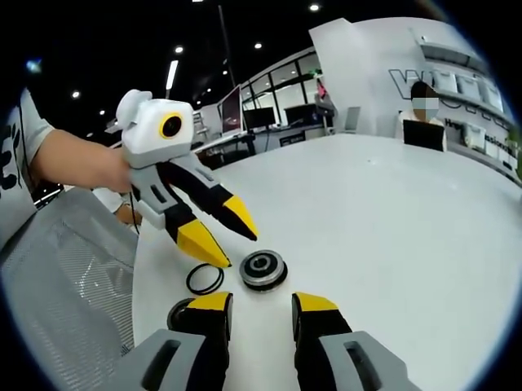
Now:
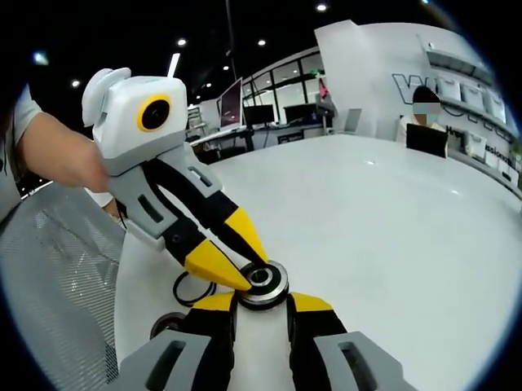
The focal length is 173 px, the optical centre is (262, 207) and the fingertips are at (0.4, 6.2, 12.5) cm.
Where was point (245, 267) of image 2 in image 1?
[249, 256]
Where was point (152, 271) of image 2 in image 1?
[166, 264]
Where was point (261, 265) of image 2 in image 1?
[261, 254]
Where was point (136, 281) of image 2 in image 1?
[152, 274]
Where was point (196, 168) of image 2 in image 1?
[200, 169]
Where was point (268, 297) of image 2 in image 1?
[266, 279]
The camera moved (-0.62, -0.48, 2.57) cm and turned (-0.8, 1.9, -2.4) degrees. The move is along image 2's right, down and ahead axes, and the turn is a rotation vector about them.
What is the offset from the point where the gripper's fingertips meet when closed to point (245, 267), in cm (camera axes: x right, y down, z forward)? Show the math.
Same point in image 1: (249, 256)
Lens distortion: small
With the camera's turn undone = (249, 256) rotated by (0.8, -1.9, 2.4) degrees = (241, 253)
Shift in y = 253 − 267 = -14 px
Pixels from centre = 253 − 207 = 46 px
Depth = (focal length × move down − pixels from centre × move ahead) ÷ shift = (173 × (-0.48) − 46 × 2.57) ÷ (-14) = (-83.04 − 118.22) ÷ (-14) = -201.26 ÷ (-14) = 14.4 cm
Right of the camera ≈ -1.5 cm
Down from the camera ≈ 5.2 cm
From the fingertips = (right, down, depth) − fingertips = (-1.5, 5.2, 14.4) − (0.4, 6.2, 12.5) = (-1.9, -1.0, 1.9) cm
Between the fingers? no
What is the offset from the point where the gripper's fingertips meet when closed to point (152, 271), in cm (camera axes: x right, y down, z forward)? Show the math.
Same point in image 1: (166, 264)
Lens distortion: too large to triangulate
Estimated depth ≈ 16.6 cm
Right of the camera ≈ -13.2 cm
Down from the camera ≈ 7.6 cm
From the fingertips = (right, down, depth) − fingertips = (-13.2, 7.6, 16.6) − (0.4, 6.2, 12.5) = (-13.6, 1.4, 4.1) cm
Between the fingers? no
